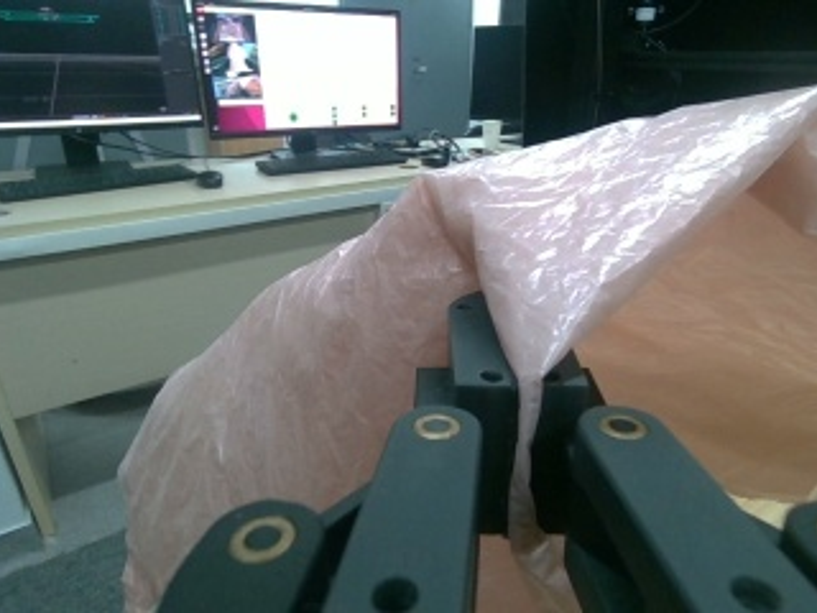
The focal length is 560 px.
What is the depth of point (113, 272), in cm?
116.8
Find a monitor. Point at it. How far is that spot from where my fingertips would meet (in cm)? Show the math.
Where the fingertips would meet: at (492, 338), depth ≈ 11.2 cm
Monitor: at (302, 60), depth ≈ 158.0 cm
Forward = object depth - fingertip depth = 158.0 - 11.2 = 146.8 cm
Right of the fingertips ≈ -40.4 cm
Down from the fingertips ≈ -71.0 cm
Straight-line distance = √(forward² + right² + down²) = √(146.8² + (-40.4)² + (-71.0)²) = 168.0 cm
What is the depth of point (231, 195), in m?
1.29
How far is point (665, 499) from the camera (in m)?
0.06
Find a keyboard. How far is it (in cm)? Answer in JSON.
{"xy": [62, 185], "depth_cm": 126.5}
